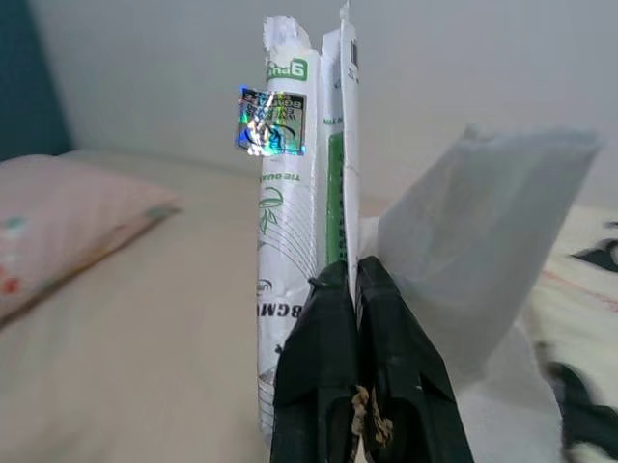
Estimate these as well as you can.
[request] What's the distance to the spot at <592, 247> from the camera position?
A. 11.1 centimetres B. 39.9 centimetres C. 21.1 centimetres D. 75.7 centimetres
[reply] D.
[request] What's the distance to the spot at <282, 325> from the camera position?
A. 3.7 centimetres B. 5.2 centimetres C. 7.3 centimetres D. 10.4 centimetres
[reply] D.
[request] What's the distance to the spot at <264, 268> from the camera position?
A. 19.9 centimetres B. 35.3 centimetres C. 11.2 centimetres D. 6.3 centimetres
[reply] C.
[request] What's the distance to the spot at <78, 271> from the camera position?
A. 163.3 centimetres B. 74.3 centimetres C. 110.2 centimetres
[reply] B.
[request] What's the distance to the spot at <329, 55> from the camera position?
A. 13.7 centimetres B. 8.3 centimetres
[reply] A.
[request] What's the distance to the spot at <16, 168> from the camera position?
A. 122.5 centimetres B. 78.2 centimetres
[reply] B.
